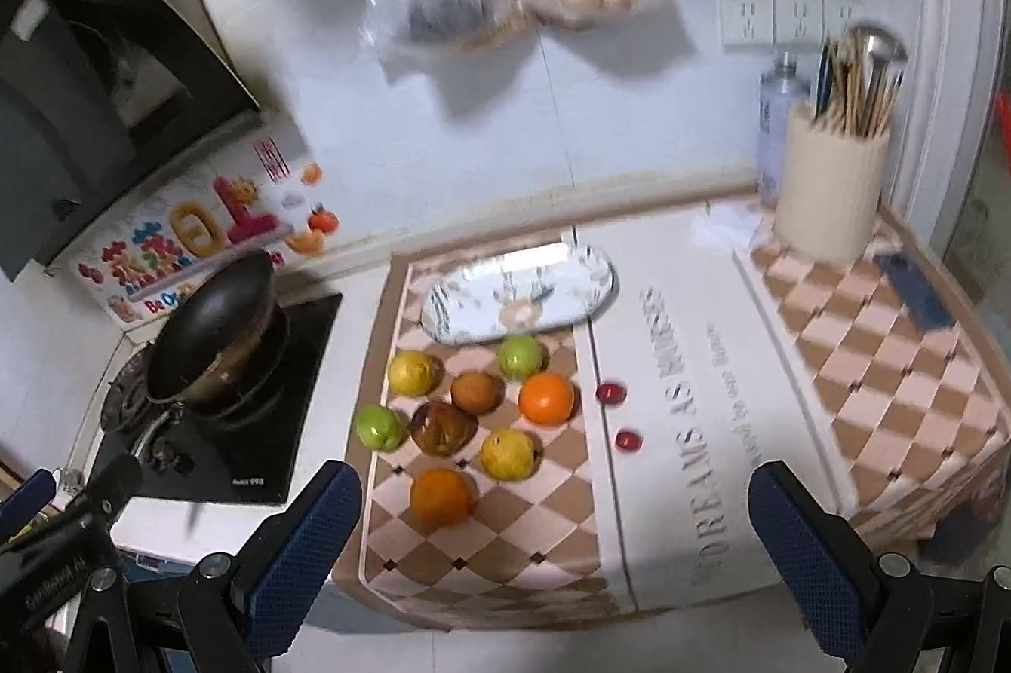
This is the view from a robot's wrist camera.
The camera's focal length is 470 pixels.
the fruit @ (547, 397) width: 66 mm
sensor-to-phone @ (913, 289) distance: 512 mm
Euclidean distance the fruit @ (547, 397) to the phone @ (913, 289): 531 mm
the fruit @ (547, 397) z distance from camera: 502 mm
